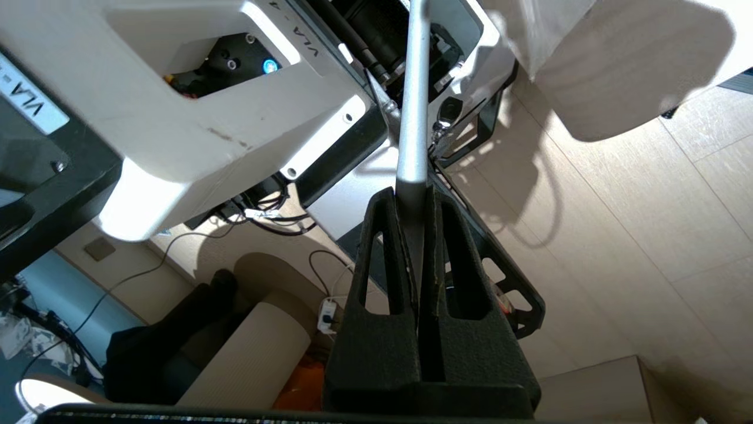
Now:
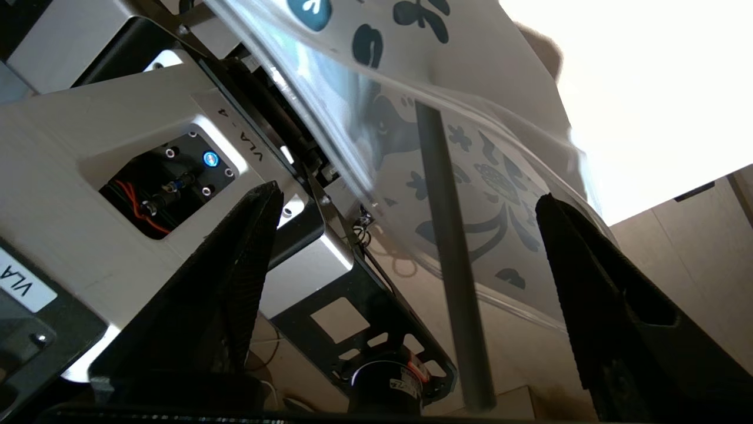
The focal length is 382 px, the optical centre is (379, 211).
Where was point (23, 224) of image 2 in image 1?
[36, 47]
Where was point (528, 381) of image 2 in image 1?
[638, 350]
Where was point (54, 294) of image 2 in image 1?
[66, 118]
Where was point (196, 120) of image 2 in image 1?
[245, 8]
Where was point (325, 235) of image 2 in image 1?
[387, 142]
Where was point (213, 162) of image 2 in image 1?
[272, 71]
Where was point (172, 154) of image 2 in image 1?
[233, 66]
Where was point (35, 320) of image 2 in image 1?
[49, 143]
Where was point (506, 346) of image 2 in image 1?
[610, 310]
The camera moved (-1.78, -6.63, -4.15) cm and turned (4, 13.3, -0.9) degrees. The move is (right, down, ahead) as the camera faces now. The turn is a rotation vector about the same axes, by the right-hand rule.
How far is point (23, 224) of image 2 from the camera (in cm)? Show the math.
Same point in image 1: (36, 47)
Lens distortion: small
Without the rotation = (36, 47) rotated by (-4, -13.3, 0.9) degrees = (-150, 27)
Parallax in y = 27 - 224 = -197 px
Pixels from centre = 27 - 211 = -184 px
Depth = (focal length * move down - pixels from centre * move ahead) / parallax = (382 * (-6.63) - (-184) * (-4.15)) / (-197) = (-2532.66 - 763.6) / (-197) = -3296.26 / (-197) = 16.7 cm
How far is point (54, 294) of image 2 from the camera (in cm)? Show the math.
Same point in image 1: (66, 118)
Lens distortion: small
Without the rotation = (66, 118) rotated by (-4, -13.3, 0.9) degrees = (-111, 118)
Parallax in y = 118 - 294 = -176 px
Pixels from centre = 118 - 211 = -93 px
Depth = (focal length * move down - pixels from centre * move ahead) / parallax = (382 * (-6.63) - (-93) * (-4.15)) / (-176) = (-2532.66 - 385.95) / (-176) = -2918.61 / (-176) = 16.6 cm
